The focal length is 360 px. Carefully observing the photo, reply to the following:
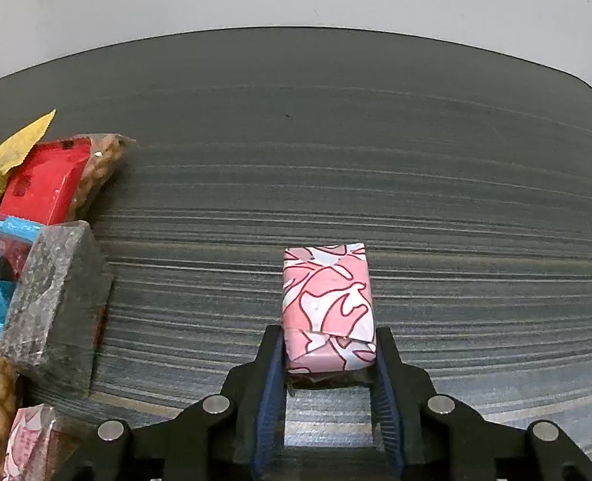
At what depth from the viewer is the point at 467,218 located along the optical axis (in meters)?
0.17

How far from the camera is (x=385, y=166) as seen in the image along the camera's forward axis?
0.629 feet

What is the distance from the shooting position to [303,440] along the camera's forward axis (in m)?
0.11

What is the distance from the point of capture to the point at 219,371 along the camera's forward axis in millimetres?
123

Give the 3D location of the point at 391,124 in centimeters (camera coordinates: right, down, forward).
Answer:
(6.2, -7.6, 21.9)

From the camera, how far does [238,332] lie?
13.2 cm

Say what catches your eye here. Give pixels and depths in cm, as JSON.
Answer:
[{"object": "pink snack pack", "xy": [328, 311], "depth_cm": 11.3}]

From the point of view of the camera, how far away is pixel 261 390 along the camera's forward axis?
0.274 ft

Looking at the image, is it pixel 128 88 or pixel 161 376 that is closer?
pixel 161 376

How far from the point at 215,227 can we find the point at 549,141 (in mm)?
249

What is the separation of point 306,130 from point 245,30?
220 mm

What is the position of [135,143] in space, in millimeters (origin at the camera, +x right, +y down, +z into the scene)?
(-107, -63, 213)

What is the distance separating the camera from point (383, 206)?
17.2 centimetres

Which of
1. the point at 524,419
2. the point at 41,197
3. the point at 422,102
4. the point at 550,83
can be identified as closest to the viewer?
the point at 524,419

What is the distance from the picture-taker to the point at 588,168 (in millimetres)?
200

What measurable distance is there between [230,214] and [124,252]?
5.6 centimetres

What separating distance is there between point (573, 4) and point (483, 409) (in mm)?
452

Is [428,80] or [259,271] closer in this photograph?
[259,271]
